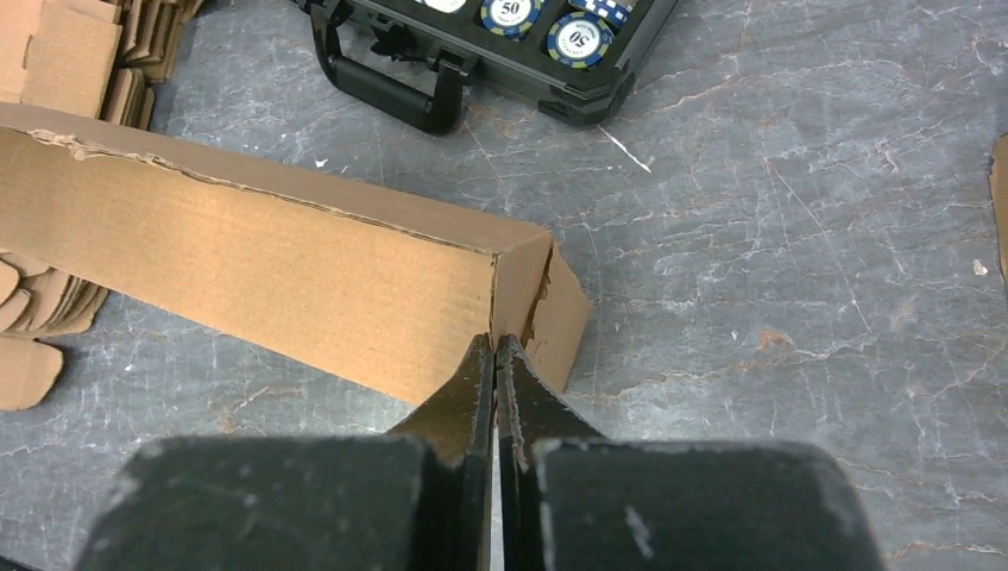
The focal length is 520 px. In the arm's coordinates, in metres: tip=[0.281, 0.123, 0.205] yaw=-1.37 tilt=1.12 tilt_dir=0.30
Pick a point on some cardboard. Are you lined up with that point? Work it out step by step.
Cardboard: pixel (347, 273)
Spot straight below the gripper: (562, 377)
Error right in the image ≈ -0.052 m
Error up in the image ≈ 0.026 m
Image right, in the arm's axes = (cos(yaw), sin(yaw)) = (cos(-1.37), sin(-1.37)) = (0.199, -0.980)
Image up, in the arm's axes = (-sin(yaw), cos(yaw)) = (0.980, 0.199)
Move = error right × image right + error up × image up = -0.052 × (0.199, -0.980) + 0.026 × (0.980, 0.199) = (0.015, 0.056) m
Goal = tip + move = (0.281, 0.123) + (0.015, 0.056) = (0.296, 0.179) m
Distance to move = √(0.015² + 0.056²) = 0.058 m
Lined up (within 0.02 m)? 0.058 ≥ 0.02, so no
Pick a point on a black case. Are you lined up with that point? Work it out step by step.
Black case: pixel (421, 35)
Spot straight below the gripper: (562, 377)
Error right in the image ≈ -0.085 m
Error up in the image ≈ 0.230 m
Image right, in the arm's axes = (cos(yaw), sin(yaw)) = (cos(-1.37), sin(-1.37)) = (0.199, -0.980)
Image up, in the arm's axes = (-sin(yaw), cos(yaw)) = (0.980, 0.199)
Move = error right × image right + error up × image up = -0.085 × (0.199, -0.980) + 0.230 × (0.980, 0.199) = (0.208, 0.129) m
Goal = tip + move = (0.281, 0.123) + (0.208, 0.129) = (0.489, 0.252) m
Distance to move = √(0.208² + 0.129²) = 0.245 m
Lined up (within 0.02 m)? 0.245 ≥ 0.02, so no
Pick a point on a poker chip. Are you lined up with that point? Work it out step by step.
Poker chip: pixel (579, 41)
Spot straight below the gripper: (562, 377)
Error right in the image ≈ 0.022 m
Error up in the image ≈ 0.208 m
Image right, in the arm's axes = (cos(yaw), sin(yaw)) = (cos(-1.37), sin(-1.37)) = (0.199, -0.980)
Image up, in the arm's axes = (-sin(yaw), cos(yaw)) = (0.980, 0.199)
Move = error right × image right + error up × image up = 0.022 × (0.199, -0.980) + 0.208 × (0.980, 0.199) = (0.208, 0.020) m
Goal = tip + move = (0.281, 0.123) + (0.208, 0.020) = (0.489, 0.143) m
Distance to move = √(0.208² + 0.020²) = 0.209 m
Lined up (within 0.02 m)? 0.209 ≥ 0.02, so no
